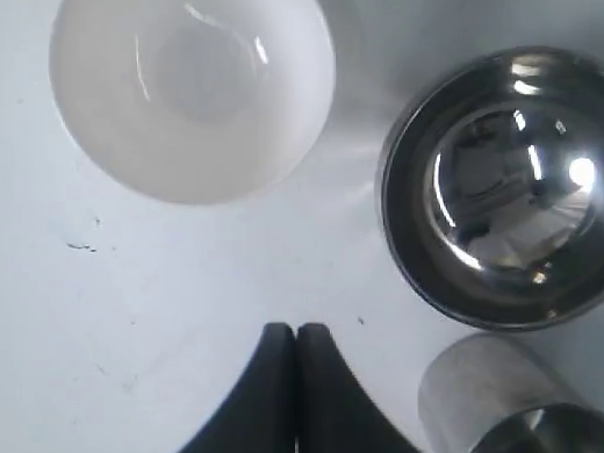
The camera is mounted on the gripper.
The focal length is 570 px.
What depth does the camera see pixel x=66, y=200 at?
The camera is 289 millimetres from pixel x=66, y=200.
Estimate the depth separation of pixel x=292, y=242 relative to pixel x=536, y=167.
That's about 49 millimetres.
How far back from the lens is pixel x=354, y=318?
310 millimetres from the camera.
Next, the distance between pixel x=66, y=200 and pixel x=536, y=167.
About 224 millimetres apart.
